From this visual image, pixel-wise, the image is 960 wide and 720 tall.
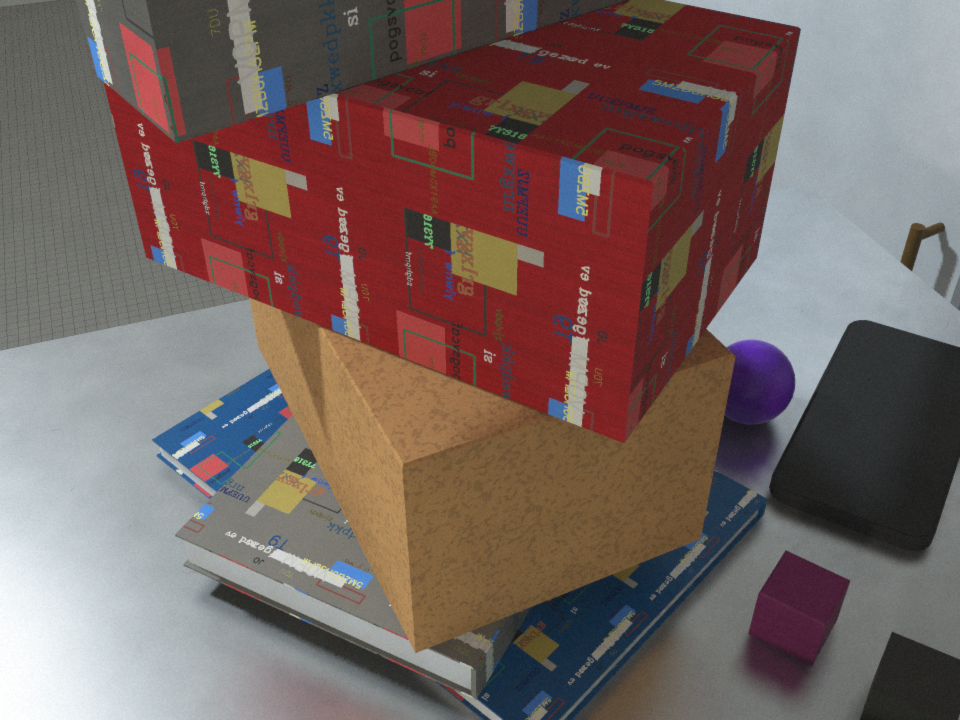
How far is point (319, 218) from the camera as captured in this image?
0.330 meters

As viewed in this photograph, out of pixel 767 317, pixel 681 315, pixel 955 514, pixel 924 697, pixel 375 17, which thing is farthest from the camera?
pixel 767 317

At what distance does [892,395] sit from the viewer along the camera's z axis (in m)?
0.504

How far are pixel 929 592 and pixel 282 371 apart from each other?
28.2cm

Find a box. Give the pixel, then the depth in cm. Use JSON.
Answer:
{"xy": [499, 203], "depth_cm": 28.8}

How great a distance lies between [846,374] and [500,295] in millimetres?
273

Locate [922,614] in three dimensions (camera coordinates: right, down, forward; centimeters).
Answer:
(17.4, 10.0, 41.5)

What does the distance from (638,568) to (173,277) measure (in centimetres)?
170.7

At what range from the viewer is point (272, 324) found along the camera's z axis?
446mm

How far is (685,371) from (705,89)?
91mm

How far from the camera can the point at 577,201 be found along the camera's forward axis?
27.4 cm

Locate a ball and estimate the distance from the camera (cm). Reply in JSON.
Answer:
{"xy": [759, 382], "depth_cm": 47.5}

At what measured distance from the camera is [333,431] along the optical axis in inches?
15.33

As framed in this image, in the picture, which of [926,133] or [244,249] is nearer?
[244,249]

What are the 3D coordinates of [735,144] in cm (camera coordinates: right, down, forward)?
(7.6, -6.4, 31.3)

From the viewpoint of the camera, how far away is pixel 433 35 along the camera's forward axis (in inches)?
12.18

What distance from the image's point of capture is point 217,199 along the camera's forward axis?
0.352 metres

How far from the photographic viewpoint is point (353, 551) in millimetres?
403

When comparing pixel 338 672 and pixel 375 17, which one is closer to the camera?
pixel 375 17
